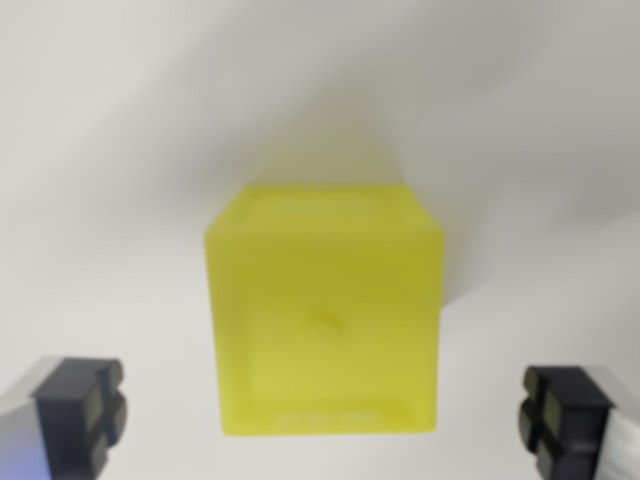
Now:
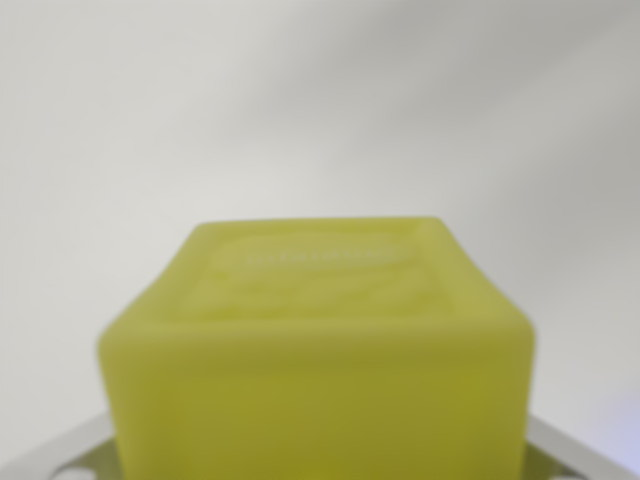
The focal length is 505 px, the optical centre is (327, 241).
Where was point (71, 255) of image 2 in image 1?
out of view
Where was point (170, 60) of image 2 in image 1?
out of view
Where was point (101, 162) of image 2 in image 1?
out of view
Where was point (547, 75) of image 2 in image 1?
out of view
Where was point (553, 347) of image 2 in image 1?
out of view
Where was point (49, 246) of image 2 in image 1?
out of view
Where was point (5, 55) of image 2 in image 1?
out of view
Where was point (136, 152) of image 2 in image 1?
out of view
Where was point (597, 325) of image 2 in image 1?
out of view
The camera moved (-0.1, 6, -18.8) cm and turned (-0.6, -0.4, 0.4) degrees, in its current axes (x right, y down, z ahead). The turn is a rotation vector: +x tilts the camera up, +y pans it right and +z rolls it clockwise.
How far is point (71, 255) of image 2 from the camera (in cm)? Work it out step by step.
In image 1: out of view, so can't triangulate
Estimated depth ≈ 37.7 cm
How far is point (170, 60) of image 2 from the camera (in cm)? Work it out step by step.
In image 1: out of view, so can't triangulate
Estimated depth ≈ 33.7 cm
